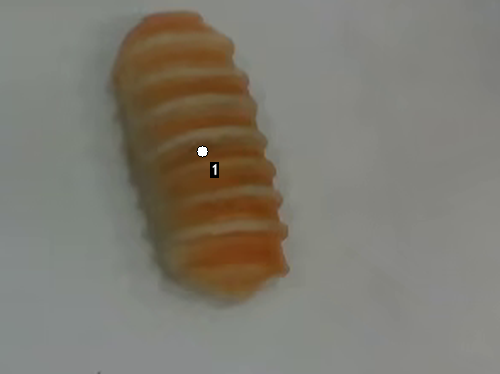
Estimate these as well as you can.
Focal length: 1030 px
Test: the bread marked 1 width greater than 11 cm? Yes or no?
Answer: No
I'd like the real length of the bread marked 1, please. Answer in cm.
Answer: 14.8 cm
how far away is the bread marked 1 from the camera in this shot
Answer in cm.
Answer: 47.0 cm
